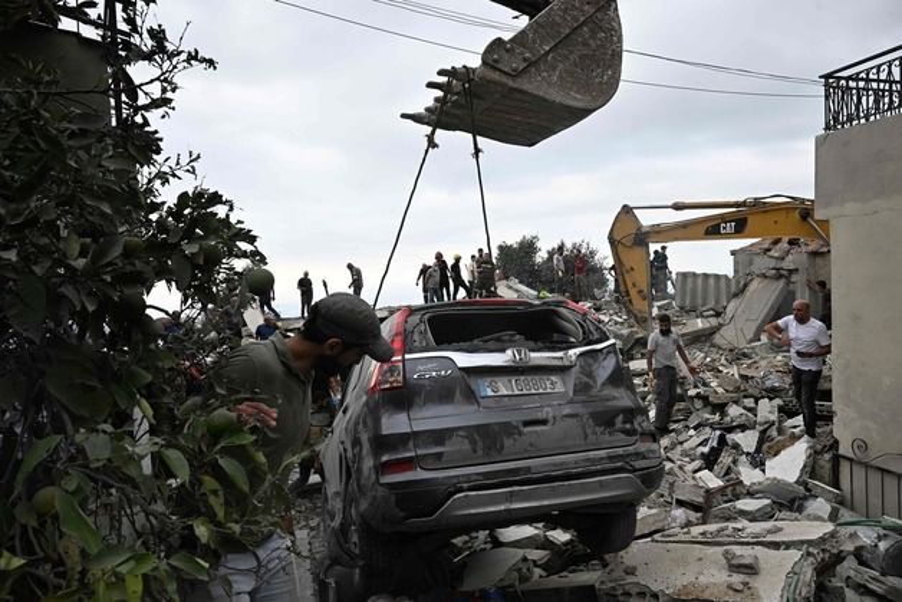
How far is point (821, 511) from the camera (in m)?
6.652
